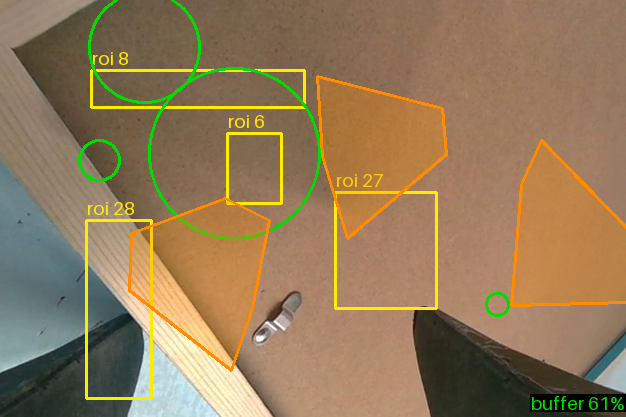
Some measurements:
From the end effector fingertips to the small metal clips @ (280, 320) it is 3 centimetres.
